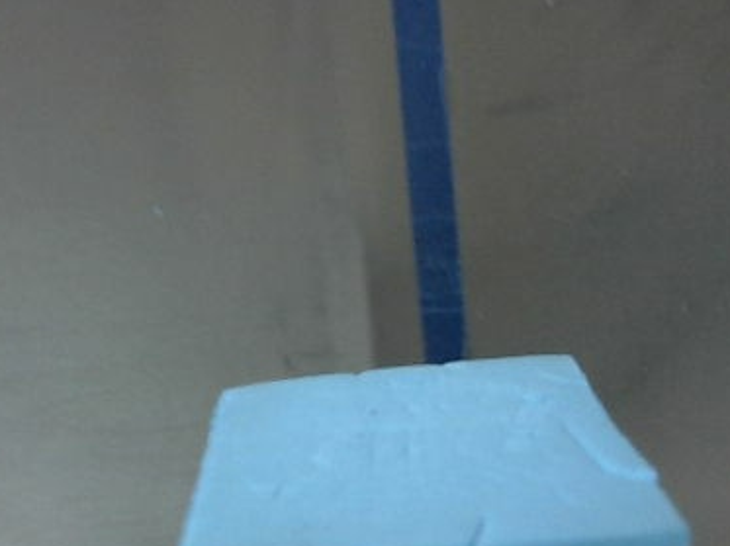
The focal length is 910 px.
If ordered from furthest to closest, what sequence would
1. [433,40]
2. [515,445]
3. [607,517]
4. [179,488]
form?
[179,488]
[433,40]
[515,445]
[607,517]

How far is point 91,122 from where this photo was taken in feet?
0.651

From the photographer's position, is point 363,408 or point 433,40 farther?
point 433,40

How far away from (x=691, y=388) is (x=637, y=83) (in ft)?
0.231

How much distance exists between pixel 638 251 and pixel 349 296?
0.065 metres

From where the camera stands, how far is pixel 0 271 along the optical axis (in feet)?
0.673

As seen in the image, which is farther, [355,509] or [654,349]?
[654,349]

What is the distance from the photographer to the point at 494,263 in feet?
0.669

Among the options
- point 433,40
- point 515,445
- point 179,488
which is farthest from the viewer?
point 179,488

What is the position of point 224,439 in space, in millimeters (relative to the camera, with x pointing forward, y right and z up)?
(140, -22, -26)

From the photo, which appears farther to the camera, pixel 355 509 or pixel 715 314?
pixel 715 314

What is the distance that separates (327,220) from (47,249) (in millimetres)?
63

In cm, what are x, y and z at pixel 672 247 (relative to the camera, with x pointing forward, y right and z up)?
(20.3, 6.8, 0.6)

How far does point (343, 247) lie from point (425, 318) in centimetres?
2.5

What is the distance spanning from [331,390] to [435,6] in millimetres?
87

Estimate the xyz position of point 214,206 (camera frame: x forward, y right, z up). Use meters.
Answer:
(0.202, -0.033, 0.015)

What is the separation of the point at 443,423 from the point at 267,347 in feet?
0.250

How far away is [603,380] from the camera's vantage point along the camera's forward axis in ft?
0.687

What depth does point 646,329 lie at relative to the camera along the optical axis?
0.678ft

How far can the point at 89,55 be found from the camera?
7.70 inches

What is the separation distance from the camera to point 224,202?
0.202 metres

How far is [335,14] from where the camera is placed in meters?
0.194

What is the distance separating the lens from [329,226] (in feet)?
0.664
